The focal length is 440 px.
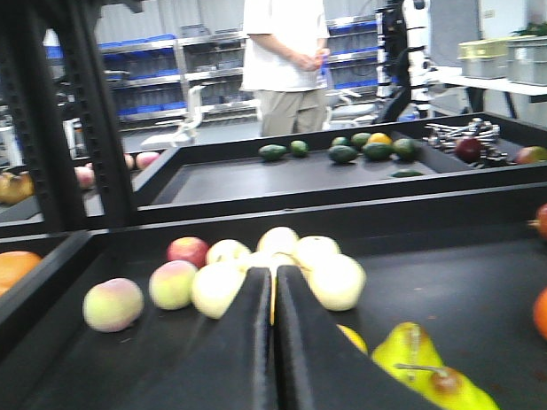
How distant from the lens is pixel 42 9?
74.0 centimetres

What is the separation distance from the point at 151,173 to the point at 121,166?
36.2 centimetres

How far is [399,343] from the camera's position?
44.8cm

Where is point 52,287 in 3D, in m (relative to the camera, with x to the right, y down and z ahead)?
(-0.354, 0.132, 0.713)

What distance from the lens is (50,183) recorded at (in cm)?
89.5

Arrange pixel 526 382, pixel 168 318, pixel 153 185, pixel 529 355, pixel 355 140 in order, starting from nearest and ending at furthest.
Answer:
pixel 526 382
pixel 529 355
pixel 168 318
pixel 153 185
pixel 355 140

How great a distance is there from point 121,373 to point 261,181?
2.639 feet

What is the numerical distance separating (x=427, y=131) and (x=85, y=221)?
119.8 centimetres

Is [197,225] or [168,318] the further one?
[197,225]

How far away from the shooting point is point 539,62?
2061mm

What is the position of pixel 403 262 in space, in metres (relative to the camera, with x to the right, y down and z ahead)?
(0.222, 0.098, 0.757)

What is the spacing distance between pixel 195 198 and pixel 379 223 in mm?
568

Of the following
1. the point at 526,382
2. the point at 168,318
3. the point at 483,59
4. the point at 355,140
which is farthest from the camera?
the point at 483,59

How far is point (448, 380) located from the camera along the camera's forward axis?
0.376 m

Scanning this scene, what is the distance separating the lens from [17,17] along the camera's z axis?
0.809m

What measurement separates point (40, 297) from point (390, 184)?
0.693m

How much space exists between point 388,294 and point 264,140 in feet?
3.471

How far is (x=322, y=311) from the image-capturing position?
0.091 m

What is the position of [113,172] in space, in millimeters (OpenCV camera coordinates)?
(-319, -66, 876)

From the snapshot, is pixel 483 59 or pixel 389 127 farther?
pixel 483 59

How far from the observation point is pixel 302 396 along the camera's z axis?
64mm

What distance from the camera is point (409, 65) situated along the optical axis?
7.618 ft

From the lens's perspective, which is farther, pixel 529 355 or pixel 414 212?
pixel 414 212
